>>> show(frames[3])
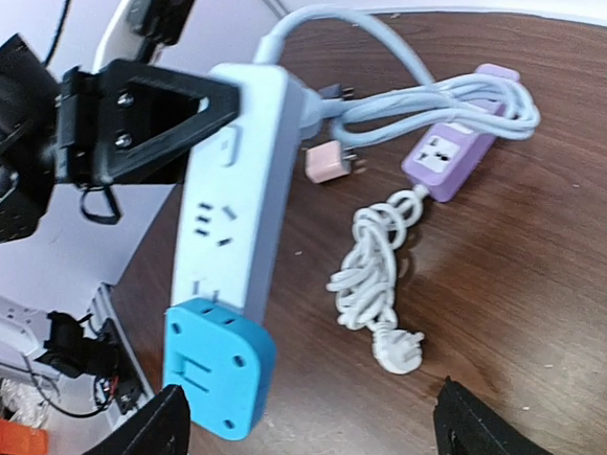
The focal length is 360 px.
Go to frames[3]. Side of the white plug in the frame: right.
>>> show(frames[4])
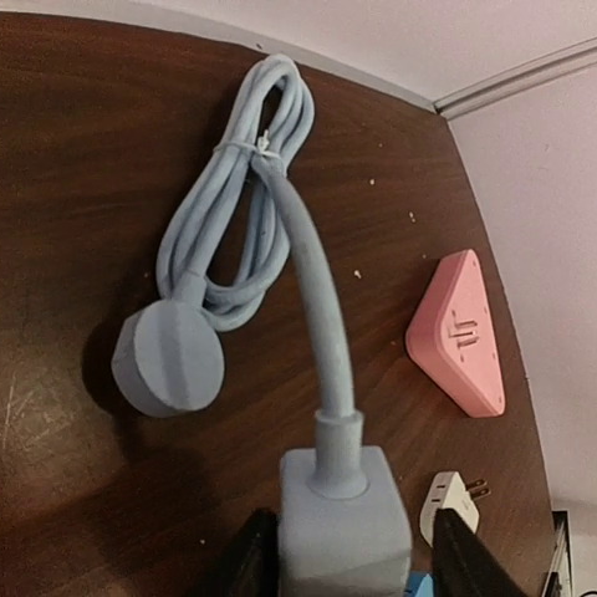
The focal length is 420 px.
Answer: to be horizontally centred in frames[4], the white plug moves left.
